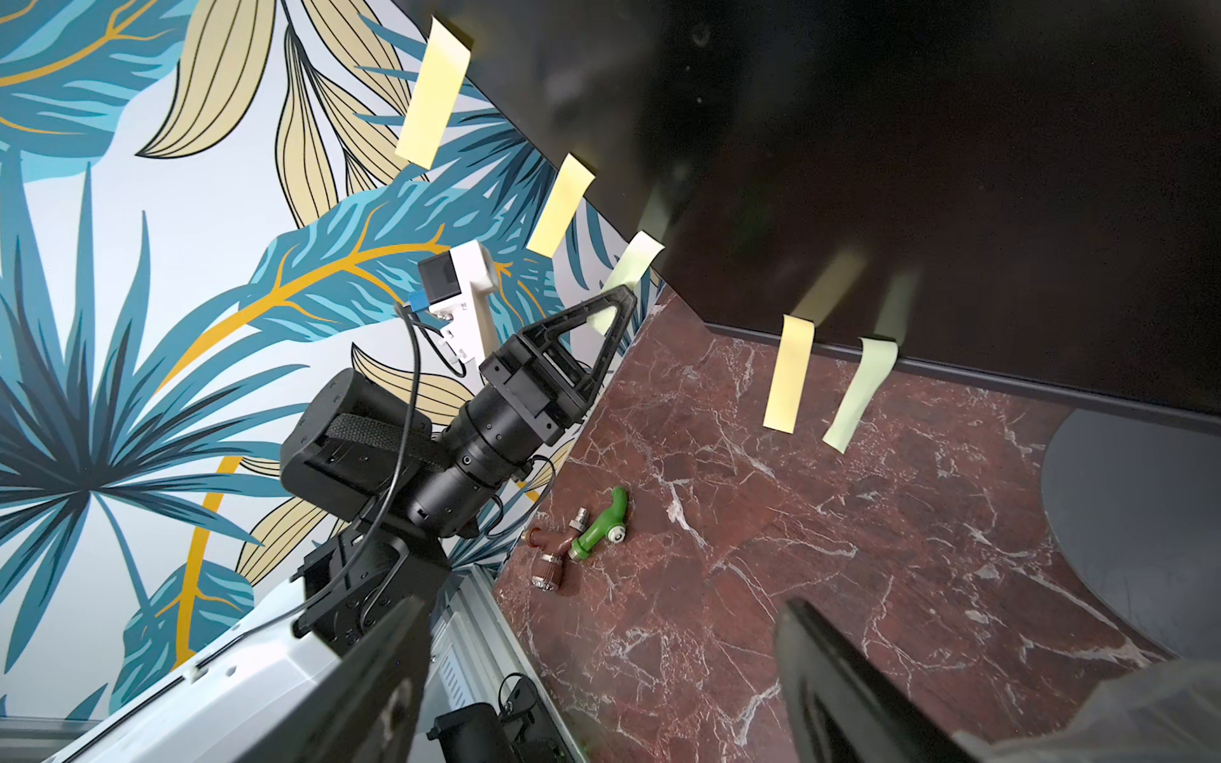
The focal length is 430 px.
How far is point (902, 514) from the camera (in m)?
0.374
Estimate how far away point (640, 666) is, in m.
0.460
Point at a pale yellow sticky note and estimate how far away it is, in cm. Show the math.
Pixel: (447, 56)
Edges: (415, 163), (452, 34)
Span in the image = √((452 - 415)² + (163 - 34)²) = 134 px
Real span ≈ 6.8 cm
Distance = focal length × real span / span in the image = 430 × 6.8 / 134 = 21.8 cm
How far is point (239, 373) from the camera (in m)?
0.476
